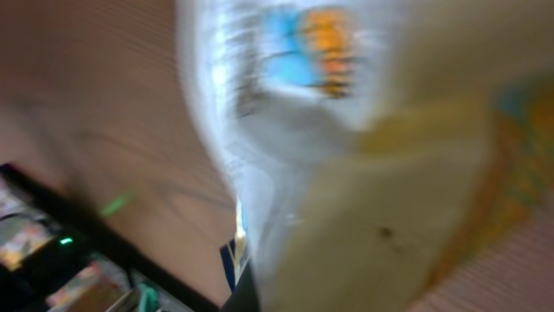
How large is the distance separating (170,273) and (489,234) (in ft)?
1.15

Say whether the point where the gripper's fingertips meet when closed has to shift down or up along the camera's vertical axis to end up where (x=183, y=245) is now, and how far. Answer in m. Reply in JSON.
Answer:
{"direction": "down", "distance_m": 0.064}

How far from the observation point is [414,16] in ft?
0.34

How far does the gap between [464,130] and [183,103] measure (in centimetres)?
16.0

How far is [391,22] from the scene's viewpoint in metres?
0.11

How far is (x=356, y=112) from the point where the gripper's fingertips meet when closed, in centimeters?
7.6

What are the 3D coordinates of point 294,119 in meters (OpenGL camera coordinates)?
(0.010, 0.018, -0.145)

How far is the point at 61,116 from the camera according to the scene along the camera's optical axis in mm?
282

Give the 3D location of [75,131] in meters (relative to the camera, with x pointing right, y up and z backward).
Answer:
(-0.203, 0.024, -0.285)

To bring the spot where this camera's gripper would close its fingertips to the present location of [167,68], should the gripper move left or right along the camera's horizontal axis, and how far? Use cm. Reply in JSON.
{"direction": "left", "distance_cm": 6.8}

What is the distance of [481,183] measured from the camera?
0.12 m

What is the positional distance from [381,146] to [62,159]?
0.37 metres

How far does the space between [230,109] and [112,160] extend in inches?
7.21

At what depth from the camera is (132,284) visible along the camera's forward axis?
0.39m

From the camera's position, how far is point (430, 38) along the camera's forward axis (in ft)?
0.34

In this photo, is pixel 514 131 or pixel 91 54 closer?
pixel 514 131

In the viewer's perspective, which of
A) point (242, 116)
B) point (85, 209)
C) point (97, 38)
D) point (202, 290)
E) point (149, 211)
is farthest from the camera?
point (85, 209)

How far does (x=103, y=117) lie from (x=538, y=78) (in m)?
0.28

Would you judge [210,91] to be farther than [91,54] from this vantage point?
No

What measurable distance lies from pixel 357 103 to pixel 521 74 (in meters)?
0.06

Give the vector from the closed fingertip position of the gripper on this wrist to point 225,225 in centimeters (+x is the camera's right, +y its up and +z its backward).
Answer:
(-4.2, -2.6, -14.8)

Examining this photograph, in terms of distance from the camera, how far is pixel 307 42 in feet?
0.41

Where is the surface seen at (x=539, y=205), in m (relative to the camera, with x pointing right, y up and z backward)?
(0.113, -0.022, -0.119)

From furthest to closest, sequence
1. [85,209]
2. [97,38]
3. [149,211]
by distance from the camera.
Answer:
1. [85,209]
2. [149,211]
3. [97,38]

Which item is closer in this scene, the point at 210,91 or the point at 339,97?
the point at 339,97

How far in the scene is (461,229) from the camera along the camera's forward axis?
5.37 inches

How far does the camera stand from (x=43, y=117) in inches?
11.97
